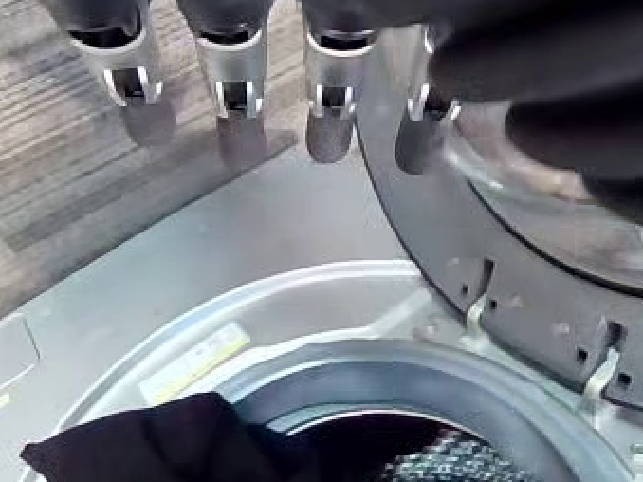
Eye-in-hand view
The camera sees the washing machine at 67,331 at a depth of 52.7cm.
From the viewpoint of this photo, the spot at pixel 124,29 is 11.7cm away.
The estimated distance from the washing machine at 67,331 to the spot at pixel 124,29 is 46.5cm.
